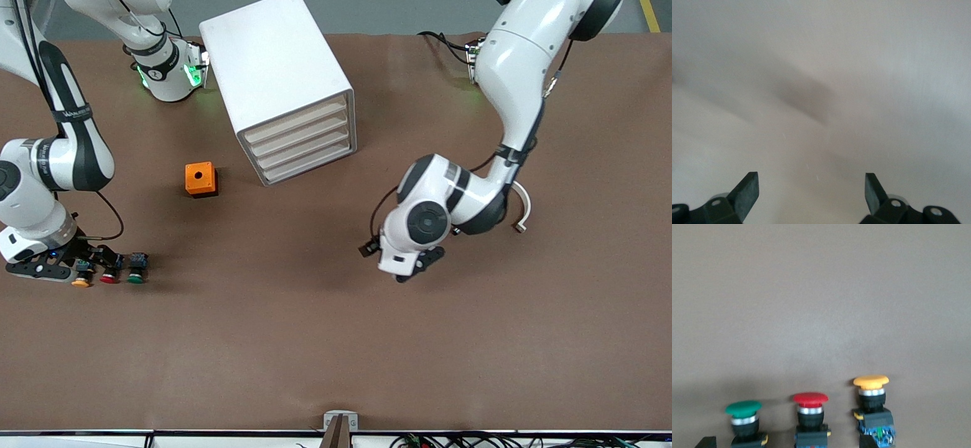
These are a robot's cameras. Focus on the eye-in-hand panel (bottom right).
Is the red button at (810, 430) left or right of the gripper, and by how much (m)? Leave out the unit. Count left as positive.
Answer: -0.019
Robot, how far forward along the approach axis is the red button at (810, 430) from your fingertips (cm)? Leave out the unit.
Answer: 9.1
